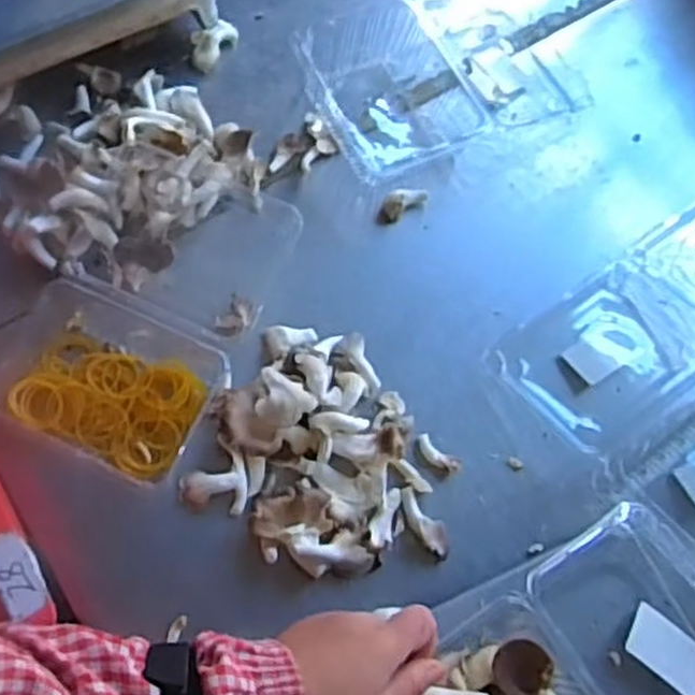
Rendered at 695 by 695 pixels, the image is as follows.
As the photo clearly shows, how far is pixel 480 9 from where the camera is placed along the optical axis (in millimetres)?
905

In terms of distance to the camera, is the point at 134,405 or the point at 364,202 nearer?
the point at 134,405

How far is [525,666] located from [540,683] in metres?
0.01

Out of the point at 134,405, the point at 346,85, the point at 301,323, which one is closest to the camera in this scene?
the point at 134,405

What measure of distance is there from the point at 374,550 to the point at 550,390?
0.704 feet

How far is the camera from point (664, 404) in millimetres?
738

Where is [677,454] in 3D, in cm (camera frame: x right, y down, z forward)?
(27.7, 9.3, 74.8)

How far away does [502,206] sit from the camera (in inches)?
32.52

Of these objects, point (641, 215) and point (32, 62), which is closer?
point (32, 62)

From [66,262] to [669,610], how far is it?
0.54 m

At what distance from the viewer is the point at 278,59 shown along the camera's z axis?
860mm

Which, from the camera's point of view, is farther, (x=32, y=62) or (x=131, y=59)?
(x=131, y=59)

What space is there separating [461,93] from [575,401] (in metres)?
0.31

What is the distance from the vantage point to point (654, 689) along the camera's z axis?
1.884ft

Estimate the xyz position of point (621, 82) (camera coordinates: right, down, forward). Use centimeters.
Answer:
(26.8, -26.4, 88.5)

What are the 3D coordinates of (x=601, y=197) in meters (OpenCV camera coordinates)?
(0.236, -0.142, 0.835)

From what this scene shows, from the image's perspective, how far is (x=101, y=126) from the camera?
0.75m

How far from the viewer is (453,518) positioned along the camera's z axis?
0.70 metres

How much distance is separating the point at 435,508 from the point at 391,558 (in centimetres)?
5.6

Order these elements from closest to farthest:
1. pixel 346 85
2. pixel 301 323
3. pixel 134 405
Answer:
1. pixel 134 405
2. pixel 301 323
3. pixel 346 85

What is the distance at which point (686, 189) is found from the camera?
0.85m

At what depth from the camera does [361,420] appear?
2.302ft

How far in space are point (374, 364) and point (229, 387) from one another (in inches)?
5.26
